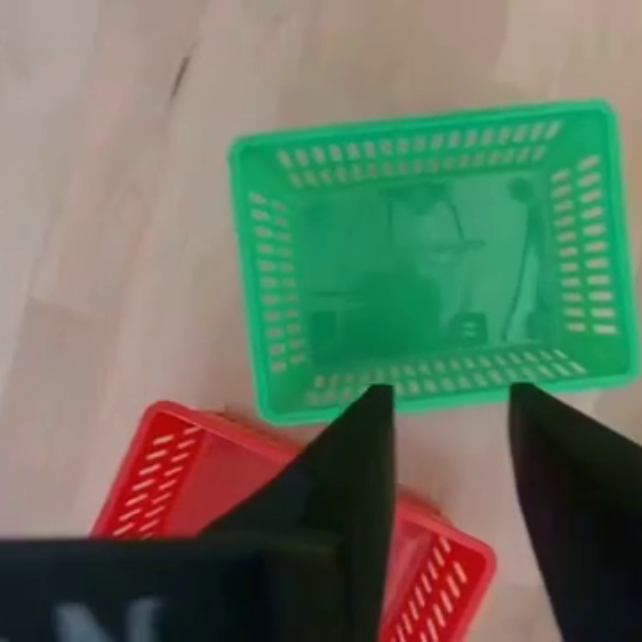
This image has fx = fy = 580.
Prompt: Which edge of the photo, right or left, is the red basket at (200, 462) nearer to?
Response: Left

Prompt: Taking x to grow rightward, would the offset dx = x_centre - x_object for the red basket at (200, 462) be negative or positive?
Response: Positive

